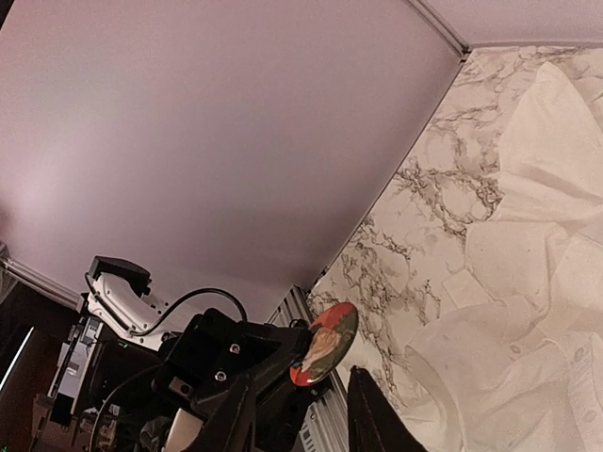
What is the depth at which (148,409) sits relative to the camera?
0.212 meters

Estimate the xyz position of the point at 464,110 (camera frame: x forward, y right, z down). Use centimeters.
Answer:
(54.2, 32.9, -21.8)

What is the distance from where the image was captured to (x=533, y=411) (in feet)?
0.579

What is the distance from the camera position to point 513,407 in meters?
0.183

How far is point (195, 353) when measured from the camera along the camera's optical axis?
0.638 feet

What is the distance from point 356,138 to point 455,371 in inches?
22.58

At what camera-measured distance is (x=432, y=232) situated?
1.627 feet

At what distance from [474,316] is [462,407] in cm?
8.9

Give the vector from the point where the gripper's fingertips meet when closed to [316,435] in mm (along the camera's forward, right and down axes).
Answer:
(388, 37, 315)

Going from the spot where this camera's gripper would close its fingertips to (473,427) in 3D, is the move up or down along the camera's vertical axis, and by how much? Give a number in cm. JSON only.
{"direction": "down", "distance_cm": 9.3}

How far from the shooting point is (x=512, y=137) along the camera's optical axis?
40.5 centimetres

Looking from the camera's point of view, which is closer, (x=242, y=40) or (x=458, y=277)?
(x=458, y=277)

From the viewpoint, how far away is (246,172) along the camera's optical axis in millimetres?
665

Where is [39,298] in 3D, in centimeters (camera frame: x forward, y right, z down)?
(74.3, -75.7, 22.3)

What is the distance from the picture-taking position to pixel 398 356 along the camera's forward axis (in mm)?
436

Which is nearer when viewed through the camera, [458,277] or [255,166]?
[458,277]

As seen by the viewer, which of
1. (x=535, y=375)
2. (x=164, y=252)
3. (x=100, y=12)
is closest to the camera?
(x=535, y=375)

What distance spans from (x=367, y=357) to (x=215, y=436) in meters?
0.477

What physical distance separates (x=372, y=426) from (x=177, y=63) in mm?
648

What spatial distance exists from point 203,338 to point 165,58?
0.552 meters

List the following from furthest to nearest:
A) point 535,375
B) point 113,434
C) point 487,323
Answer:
point 113,434 → point 487,323 → point 535,375

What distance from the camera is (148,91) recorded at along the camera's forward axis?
55.6cm

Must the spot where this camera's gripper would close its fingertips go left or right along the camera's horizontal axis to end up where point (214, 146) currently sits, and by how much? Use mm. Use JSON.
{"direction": "left", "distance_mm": 161}

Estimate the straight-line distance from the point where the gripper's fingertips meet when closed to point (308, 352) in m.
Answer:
0.047

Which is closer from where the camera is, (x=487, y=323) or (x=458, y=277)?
(x=487, y=323)

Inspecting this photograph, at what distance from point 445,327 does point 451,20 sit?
69.6cm

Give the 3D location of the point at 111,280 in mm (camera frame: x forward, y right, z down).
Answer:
(412, -262, 81)
